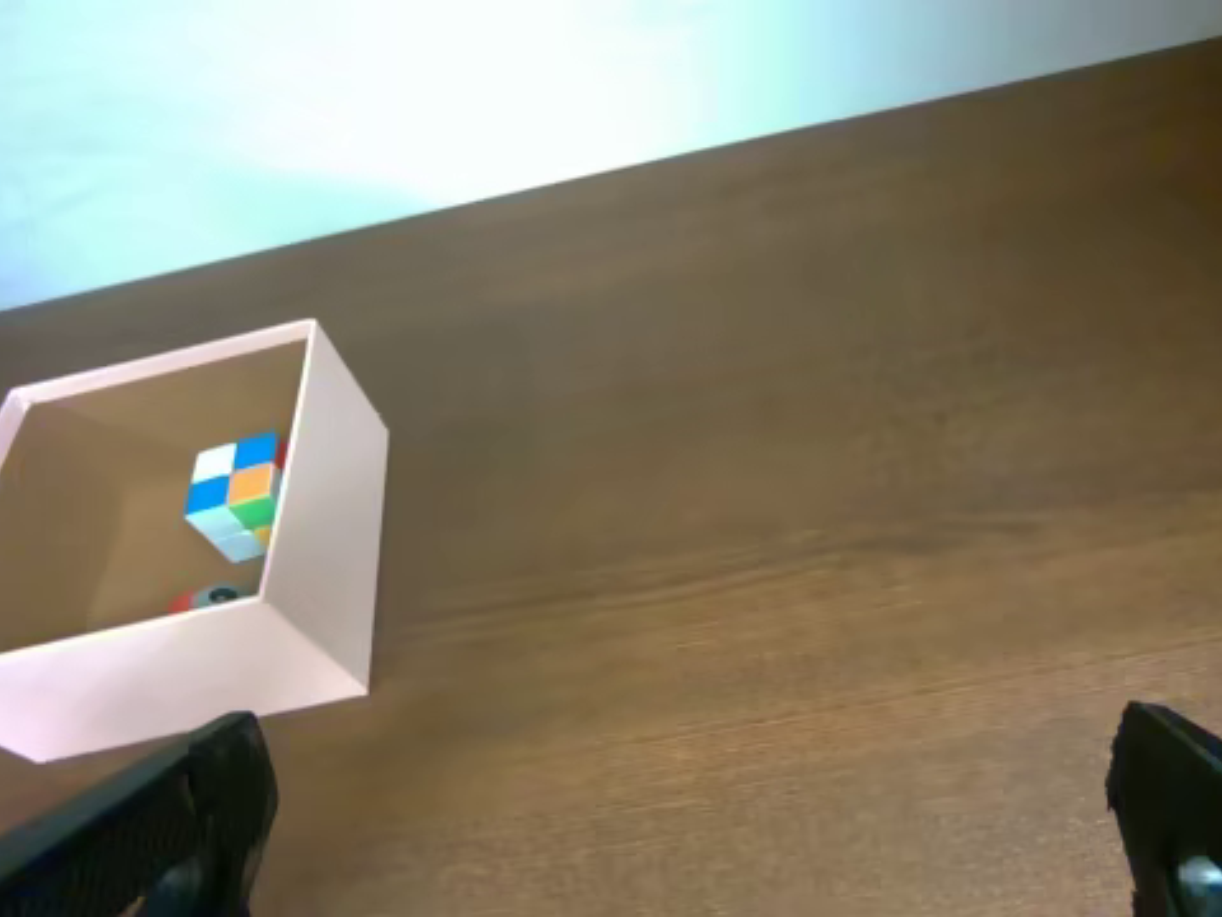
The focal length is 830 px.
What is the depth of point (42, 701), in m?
0.39
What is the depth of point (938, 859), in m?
0.34
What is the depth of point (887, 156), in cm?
65.5
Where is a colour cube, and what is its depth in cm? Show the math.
Pixel: (232, 497)
Edges: (223, 554), (242, 439)
Span in pixels = √((242 - 223)² + (554 - 439)²) = 117 px
Physical span ≈ 6.9 cm
Depth = focal length × physical span / span in pixels = 830 × 6.9 / 117 = 48.9 cm
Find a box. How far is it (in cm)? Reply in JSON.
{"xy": [42, 653], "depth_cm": 35.7}
